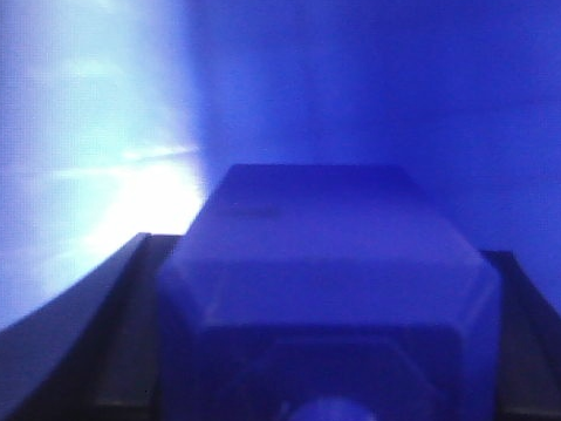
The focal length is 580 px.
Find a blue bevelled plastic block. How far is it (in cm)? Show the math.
Location: (329, 313)
Opposite edges: (161, 315), (498, 315)
Span in pixels = 498 - 161 = 337 px
Real span ≈ 4.3 cm
Distance = focal length × real span / span in pixels = 580 × 4.3 / 337 = 7.4 cm
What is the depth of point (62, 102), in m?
0.20
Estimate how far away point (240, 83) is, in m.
0.20
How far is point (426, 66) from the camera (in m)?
0.20
